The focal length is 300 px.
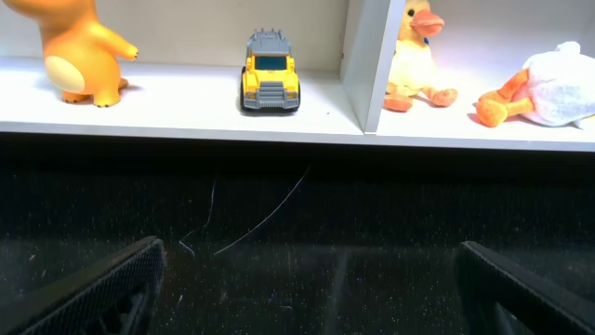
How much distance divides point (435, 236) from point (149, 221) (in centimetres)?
29.9

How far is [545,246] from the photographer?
310mm

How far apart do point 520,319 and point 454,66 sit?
0.430 m

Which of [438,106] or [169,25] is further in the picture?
[169,25]

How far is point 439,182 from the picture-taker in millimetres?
394

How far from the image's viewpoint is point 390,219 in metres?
0.333

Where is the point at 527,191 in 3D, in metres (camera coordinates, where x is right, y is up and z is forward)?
(0.308, -0.030, 0.389)

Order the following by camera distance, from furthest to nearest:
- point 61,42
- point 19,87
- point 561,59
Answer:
point 19,87 > point 561,59 > point 61,42

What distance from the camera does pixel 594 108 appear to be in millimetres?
288

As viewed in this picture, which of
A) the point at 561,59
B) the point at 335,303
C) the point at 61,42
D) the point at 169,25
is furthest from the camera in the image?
the point at 169,25

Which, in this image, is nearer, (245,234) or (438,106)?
(245,234)

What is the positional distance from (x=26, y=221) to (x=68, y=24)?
19.8 centimetres

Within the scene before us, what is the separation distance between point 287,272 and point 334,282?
42 millimetres

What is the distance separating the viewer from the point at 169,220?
314 millimetres

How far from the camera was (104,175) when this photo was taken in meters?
0.371

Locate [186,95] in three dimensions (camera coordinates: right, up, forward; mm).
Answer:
(-122, 85, 351)

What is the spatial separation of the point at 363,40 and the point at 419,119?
0.104 metres

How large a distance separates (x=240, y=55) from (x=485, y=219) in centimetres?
38.5

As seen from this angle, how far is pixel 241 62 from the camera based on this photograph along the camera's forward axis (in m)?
0.448

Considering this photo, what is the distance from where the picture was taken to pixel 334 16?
41.6 centimetres

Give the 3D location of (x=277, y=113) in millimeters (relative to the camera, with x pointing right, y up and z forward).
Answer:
(-14, 58, 320)

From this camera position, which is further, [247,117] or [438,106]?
[438,106]

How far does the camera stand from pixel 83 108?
312 mm
